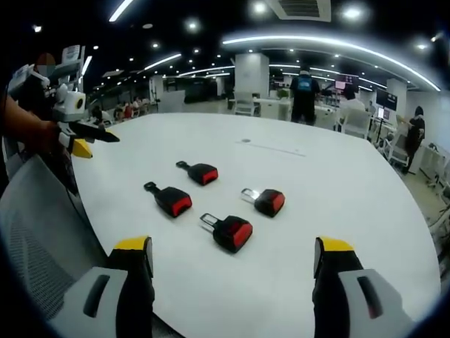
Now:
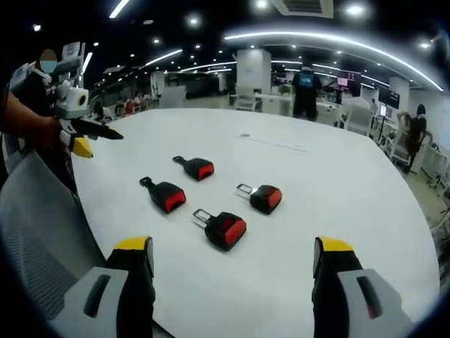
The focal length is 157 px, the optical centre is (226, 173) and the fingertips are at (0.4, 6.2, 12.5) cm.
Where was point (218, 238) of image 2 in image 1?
[226, 240]
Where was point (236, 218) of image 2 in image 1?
[243, 221]
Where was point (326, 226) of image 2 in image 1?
[327, 227]
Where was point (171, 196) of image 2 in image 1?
[177, 200]
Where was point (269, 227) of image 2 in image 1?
[274, 230]
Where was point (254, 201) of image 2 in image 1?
[258, 205]
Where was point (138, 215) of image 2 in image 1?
[143, 219]
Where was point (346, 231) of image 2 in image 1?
[346, 232]
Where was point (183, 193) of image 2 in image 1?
[189, 198]
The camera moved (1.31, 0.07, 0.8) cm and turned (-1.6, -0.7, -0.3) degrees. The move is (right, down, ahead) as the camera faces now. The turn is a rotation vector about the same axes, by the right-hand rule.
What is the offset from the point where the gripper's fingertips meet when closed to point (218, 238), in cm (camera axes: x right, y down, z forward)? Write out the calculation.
In image 1: (226, 240)
Lens distortion: small
With the camera's turn undone = (226, 240) rotated by (1.6, 0.7, 0.3) degrees = (228, 235)
Disparity in x = 228 − 218 = 10 px
Pixels from centre = 228 − 226 = 2 px
Depth = (focal length × move right − pixels from centre × move ahead) ÷ disparity = (157 × 1.31 − 2 × 0.8) ÷ 10 = (205.67 − 1.6) ÷ 10 = 204.07 ÷ 10 = 20.4 cm
Right of the camera ≈ -1.1 cm
Down from the camera ≈ 8.9 cm
Offset = (right, down, depth) − fingertips = (-1.1, 8.9, 20.4) − (0.4, 6.2, 12.5) = (-1.5, 2.7, 7.9) cm
Would closing now pinch that exact spot? no
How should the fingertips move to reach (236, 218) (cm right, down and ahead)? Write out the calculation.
In image 1: (243, 221)
Lens distortion: small
With the camera's turn undone = (243, 221) rotated by (1.6, 0.7, 0.3) degrees = (245, 216)
Disparity in x = 245 − 236 = 9 px, too small to triangulate
Depth ≈ 22.7 cm
Right of the camera ≈ 1.4 cm
Down from the camera ≈ 6.7 cm
Offset = (right, down, depth) − fingertips = (1.4, 6.7, 22.7) − (0.4, 6.2, 12.5) = (1.0, 0.5, 10.2) cm
Would closing now pinch that exact spot? no
